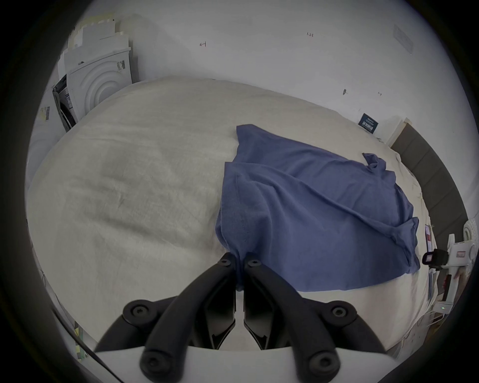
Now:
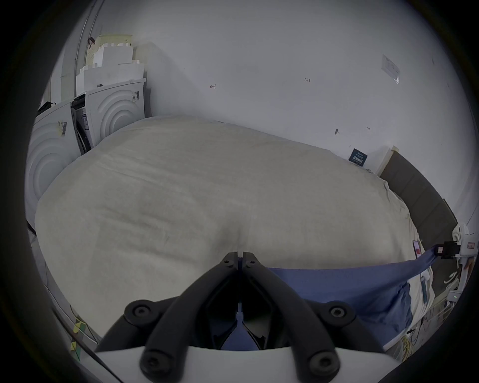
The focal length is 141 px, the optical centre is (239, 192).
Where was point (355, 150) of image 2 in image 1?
[364, 115]
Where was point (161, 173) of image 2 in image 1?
[132, 130]
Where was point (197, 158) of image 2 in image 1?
[176, 110]
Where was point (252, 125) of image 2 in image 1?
[248, 81]
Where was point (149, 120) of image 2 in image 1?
[134, 85]
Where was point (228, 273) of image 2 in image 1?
on the gripper
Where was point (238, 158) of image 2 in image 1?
[226, 107]
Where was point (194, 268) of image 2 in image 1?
[146, 240]
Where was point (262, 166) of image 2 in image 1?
[254, 115]
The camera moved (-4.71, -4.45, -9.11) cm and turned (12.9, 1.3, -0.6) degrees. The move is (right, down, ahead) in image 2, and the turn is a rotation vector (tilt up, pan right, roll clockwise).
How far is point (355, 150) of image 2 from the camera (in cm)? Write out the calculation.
Same point in image 1: (364, 115)
Lens distortion: too large to triangulate
Estimated depth ≈ 89.2 cm
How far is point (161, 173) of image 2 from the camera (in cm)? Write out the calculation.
Same point in image 1: (132, 130)
Lens distortion: too large to triangulate
Estimated depth ≈ 40.3 cm
